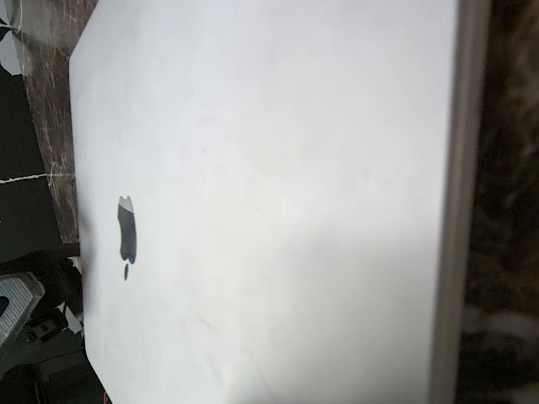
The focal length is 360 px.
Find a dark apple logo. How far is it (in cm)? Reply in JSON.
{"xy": [125, 208], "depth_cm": 17.4}
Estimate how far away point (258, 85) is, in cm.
7.7
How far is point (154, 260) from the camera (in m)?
0.144
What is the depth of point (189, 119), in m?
0.106
